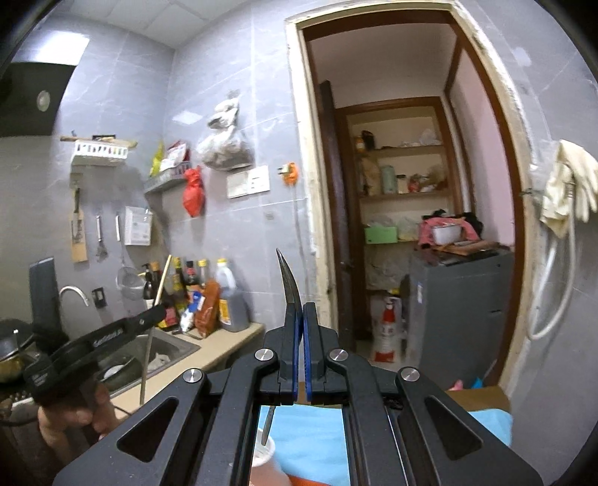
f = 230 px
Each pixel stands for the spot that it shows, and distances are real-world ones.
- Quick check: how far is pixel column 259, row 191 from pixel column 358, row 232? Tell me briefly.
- Roughly 123.3 cm in a straight line.
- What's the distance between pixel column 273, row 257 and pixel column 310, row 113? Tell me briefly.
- 49.6 cm
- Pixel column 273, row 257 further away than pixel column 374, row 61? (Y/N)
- N.
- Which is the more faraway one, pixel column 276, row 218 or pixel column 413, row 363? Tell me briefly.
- I'd go with pixel column 413, row 363.
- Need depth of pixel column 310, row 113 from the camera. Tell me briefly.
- Looks like 65.4 cm.
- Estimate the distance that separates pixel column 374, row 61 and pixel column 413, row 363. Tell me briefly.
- approx 225.4 cm
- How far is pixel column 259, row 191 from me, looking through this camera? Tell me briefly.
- It's roughly 74.1 cm from the lens.
